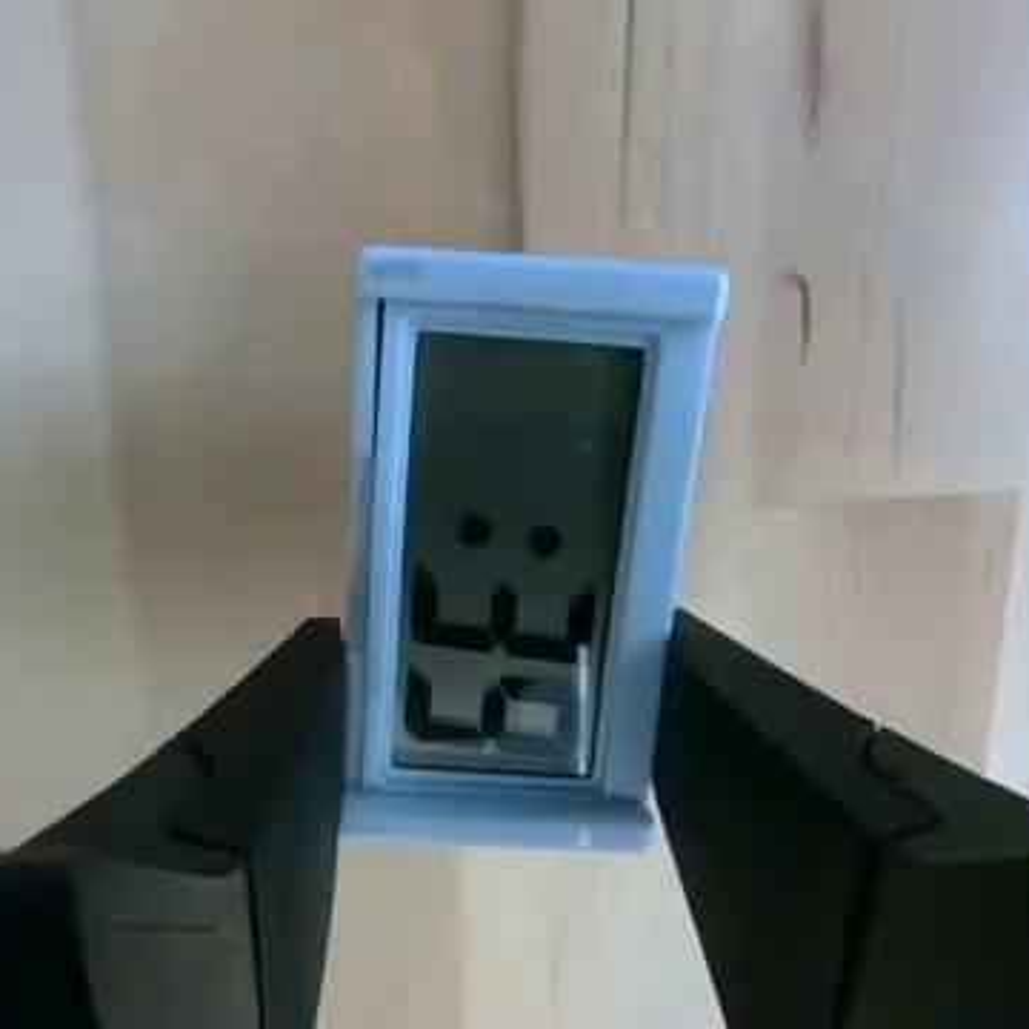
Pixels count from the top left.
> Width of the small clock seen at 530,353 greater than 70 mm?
no
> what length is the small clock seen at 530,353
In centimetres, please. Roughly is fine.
About 6 cm.
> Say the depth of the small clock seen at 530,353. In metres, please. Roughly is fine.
Approximately 0.09 m.
